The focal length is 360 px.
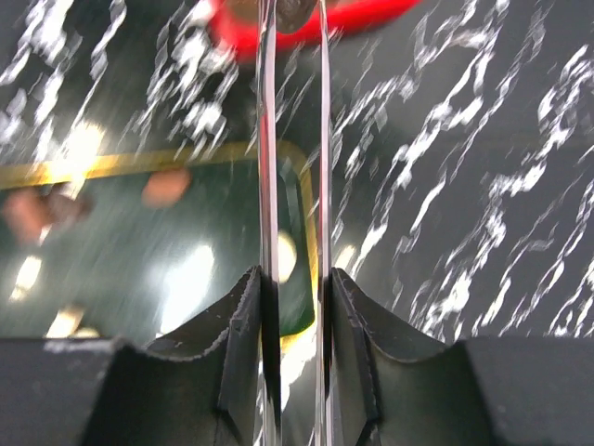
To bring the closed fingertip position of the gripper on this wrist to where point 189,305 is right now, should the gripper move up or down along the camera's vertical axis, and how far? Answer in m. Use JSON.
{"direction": "down", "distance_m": 0.052}

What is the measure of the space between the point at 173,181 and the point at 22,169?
0.114 metres

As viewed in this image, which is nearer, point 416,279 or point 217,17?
point 217,17

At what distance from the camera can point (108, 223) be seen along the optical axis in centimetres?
30.4

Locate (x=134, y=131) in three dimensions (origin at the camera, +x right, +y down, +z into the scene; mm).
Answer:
(-137, -79, 297)

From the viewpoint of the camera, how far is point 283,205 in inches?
13.10

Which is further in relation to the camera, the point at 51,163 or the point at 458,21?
the point at 458,21

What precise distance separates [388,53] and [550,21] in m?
0.177

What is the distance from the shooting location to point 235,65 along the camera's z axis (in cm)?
30.4

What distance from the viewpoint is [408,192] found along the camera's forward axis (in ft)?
1.187

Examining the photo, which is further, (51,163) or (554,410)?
(51,163)

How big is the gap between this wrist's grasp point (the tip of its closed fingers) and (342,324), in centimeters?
5.4

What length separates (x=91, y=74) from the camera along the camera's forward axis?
0.283m

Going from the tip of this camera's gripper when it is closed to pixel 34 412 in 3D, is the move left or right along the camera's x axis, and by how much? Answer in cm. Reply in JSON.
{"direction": "left", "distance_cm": 2.0}

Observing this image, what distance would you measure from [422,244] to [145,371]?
1.202 feet

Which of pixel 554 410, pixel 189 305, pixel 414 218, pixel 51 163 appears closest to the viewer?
pixel 554 410

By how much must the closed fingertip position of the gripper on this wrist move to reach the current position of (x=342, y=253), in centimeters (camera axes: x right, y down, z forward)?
(4.4, 0.6, 21.1)

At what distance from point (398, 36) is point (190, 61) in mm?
186

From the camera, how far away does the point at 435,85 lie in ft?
1.131

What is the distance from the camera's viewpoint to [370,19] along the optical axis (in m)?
0.307

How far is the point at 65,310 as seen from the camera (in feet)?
1.017

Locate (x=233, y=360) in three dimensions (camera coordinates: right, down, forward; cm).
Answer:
(-1.4, 2.7, 7.5)

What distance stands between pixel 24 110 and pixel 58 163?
0.146ft

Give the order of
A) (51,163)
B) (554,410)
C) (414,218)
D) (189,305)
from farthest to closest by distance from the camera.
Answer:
(414,218) → (189,305) → (51,163) → (554,410)

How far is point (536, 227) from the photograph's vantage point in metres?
0.405

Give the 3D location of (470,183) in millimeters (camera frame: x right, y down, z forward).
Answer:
(175, -45, 375)

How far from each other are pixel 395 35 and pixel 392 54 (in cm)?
1.6
